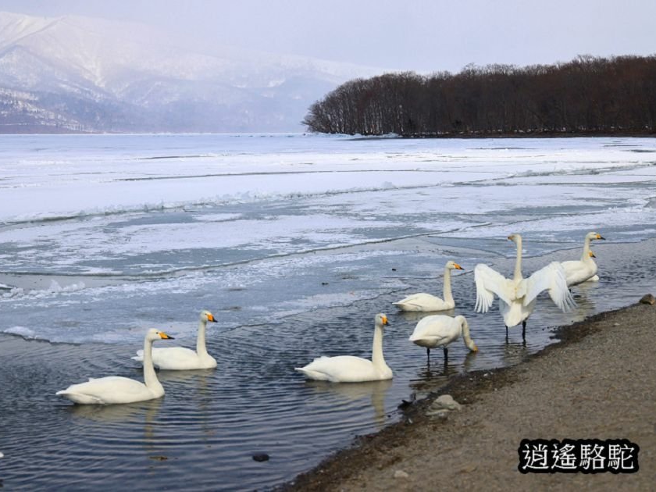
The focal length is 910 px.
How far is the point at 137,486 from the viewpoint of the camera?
5.09m

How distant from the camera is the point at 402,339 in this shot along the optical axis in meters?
8.48

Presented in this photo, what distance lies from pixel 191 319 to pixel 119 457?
3737 millimetres

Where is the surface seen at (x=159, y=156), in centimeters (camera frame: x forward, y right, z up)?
(5256, -977, 519)

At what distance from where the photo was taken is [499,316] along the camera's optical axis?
9.36 metres

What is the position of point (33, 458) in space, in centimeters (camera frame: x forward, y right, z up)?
(556, -181, -130)

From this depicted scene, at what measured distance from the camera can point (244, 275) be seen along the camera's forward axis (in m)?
11.6

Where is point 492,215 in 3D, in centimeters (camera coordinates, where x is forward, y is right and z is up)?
(1845, 335, 63)

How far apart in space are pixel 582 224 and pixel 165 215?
8.64 m

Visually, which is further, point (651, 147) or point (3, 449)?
point (651, 147)

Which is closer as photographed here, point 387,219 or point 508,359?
point 508,359

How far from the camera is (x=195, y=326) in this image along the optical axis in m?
8.98

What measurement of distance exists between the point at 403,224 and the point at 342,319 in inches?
323

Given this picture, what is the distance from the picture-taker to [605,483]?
430 cm

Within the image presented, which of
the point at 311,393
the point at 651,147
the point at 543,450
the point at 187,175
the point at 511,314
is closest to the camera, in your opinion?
the point at 543,450

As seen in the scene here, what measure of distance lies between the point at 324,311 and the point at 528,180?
812 inches

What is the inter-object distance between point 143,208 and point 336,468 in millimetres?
16373

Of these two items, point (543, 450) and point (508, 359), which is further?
point (508, 359)

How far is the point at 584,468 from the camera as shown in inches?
174

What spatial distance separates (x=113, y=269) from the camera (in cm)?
1220

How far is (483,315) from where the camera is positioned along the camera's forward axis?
30.8 ft

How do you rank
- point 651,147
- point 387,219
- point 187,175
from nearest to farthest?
point 387,219
point 187,175
point 651,147

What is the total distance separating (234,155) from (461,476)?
51116mm
